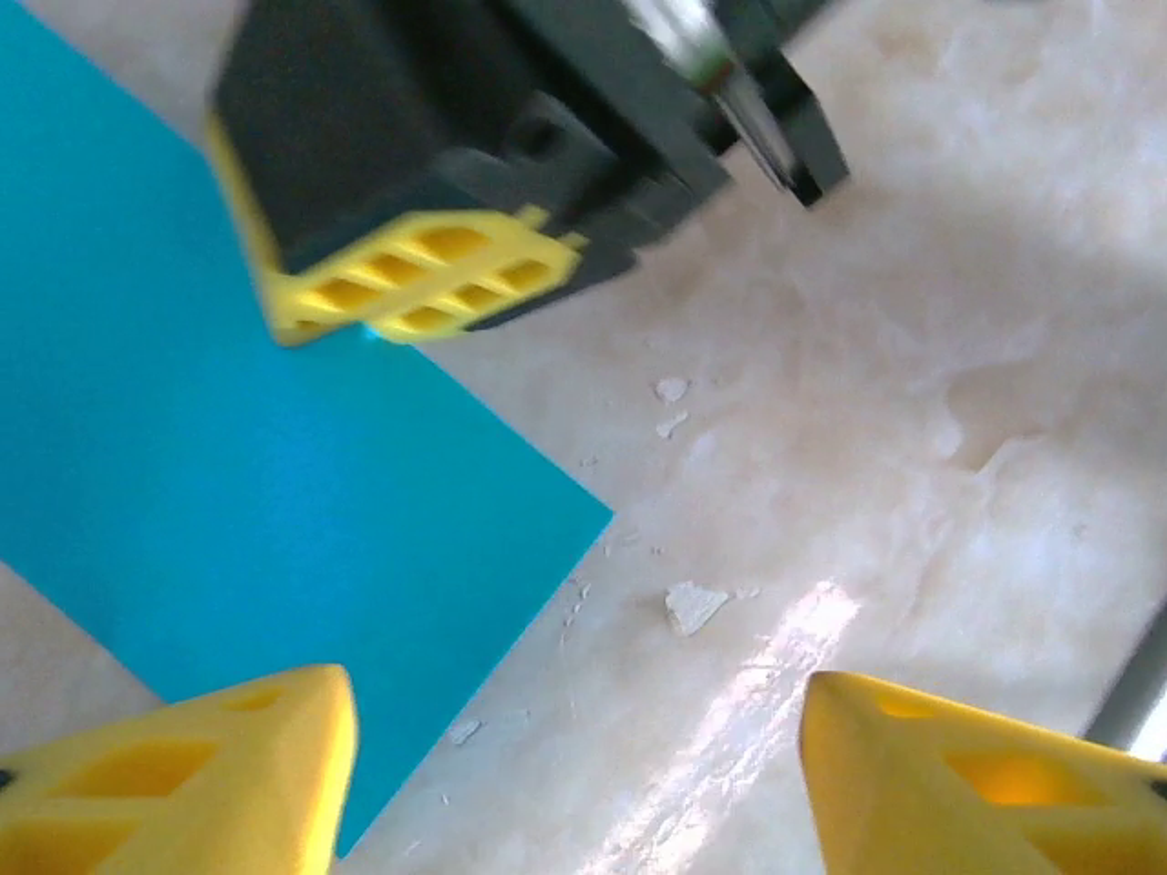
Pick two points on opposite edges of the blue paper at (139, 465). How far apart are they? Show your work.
True size ~ 7.6 cm
Edge pixels: (35, 586), (262, 324)
Apparent size = sqrt((262 - 35)**2 + (586 - 324)**2) = 347 px
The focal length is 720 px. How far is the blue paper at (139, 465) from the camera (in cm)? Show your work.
Distance = focal length * true size / apparent size = 720 * 7.6 / 347 = 15.8 cm
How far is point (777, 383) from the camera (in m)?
0.20
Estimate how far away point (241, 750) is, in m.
0.07
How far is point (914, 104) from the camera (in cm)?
23.6
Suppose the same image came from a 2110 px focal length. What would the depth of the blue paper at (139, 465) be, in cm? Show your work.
Distance = focal length * true size / apparent size = 2110 * 7.6 / 347 = 46.2 cm
